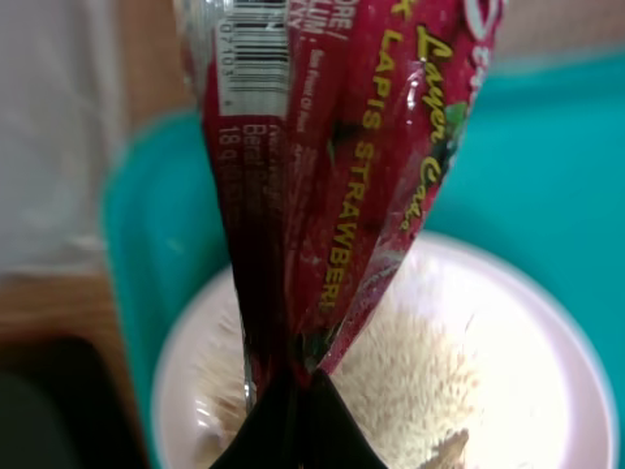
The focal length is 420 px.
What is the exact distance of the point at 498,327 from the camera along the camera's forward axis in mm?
170

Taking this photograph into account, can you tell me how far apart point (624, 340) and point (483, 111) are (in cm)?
11.0

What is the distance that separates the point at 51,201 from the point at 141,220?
0.05m

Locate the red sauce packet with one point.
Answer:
(320, 171)

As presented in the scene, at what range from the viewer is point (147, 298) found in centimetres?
18.8

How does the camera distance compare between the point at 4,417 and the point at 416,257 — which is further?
the point at 4,417

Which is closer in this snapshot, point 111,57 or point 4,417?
point 111,57

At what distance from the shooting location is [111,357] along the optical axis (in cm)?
20.9

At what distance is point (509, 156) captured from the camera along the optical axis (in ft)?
0.54

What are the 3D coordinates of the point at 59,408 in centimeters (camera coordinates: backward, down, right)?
(-21.6, 9.1, -13.2)

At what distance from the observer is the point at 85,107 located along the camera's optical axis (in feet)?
0.59

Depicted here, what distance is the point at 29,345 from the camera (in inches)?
8.41

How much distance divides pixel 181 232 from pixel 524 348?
0.15 meters

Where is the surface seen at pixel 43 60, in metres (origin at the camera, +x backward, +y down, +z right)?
(-0.177, -0.075, -0.115)

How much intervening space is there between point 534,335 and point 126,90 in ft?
0.63

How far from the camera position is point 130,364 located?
0.19 metres

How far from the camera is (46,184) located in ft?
0.62

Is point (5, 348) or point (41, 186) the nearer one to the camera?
point (41, 186)
